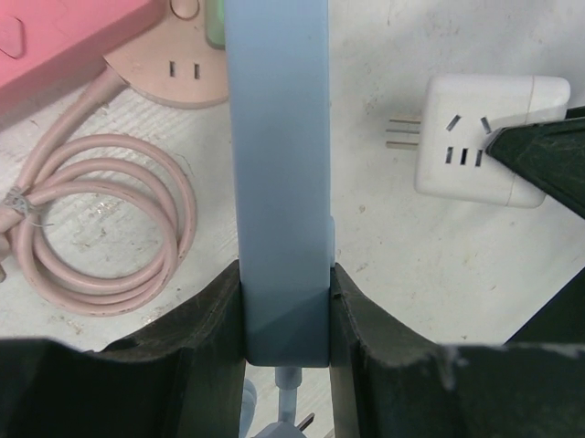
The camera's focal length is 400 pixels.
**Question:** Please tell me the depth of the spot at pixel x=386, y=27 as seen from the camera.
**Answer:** Depth: 27.4 centimetres.

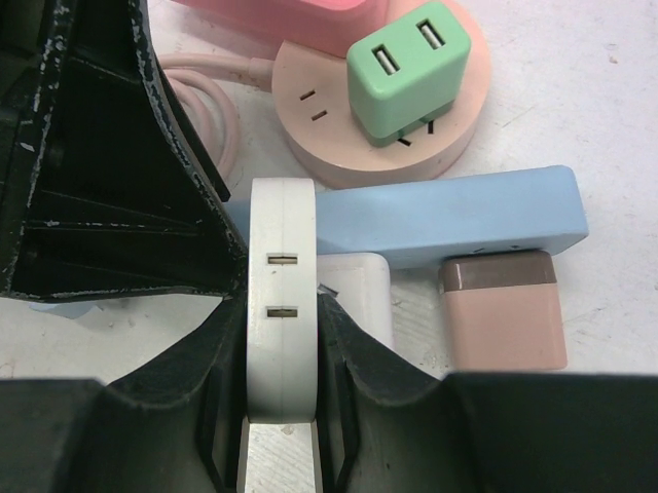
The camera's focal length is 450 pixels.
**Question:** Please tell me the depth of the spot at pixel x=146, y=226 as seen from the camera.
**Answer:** Depth: 12.9 centimetres.

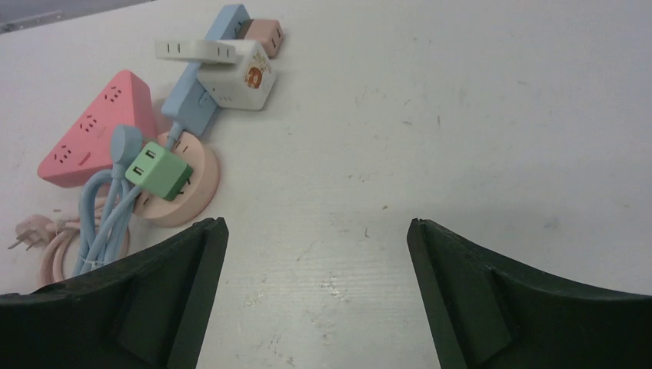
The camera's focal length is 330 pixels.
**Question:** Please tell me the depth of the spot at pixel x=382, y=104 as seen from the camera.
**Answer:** Depth: 34.3 centimetres.

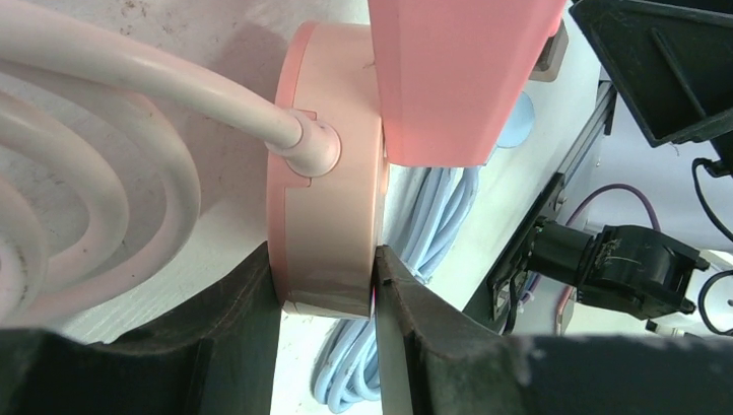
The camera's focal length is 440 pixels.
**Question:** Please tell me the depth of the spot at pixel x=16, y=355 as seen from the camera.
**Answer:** Depth: 3.1 centimetres.

